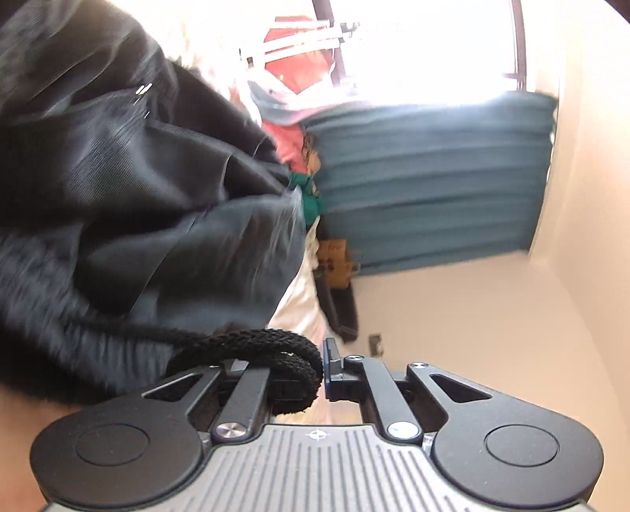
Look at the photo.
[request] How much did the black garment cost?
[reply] The photo can't tell me that
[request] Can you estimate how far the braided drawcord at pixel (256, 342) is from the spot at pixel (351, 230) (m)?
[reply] 1.95 m
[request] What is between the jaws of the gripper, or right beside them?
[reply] A black braided cord is at the gripper's left jaw, next to the black garment.
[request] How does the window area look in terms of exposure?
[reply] Very bright and overexposed
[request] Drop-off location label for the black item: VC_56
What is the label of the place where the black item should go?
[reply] VC_56
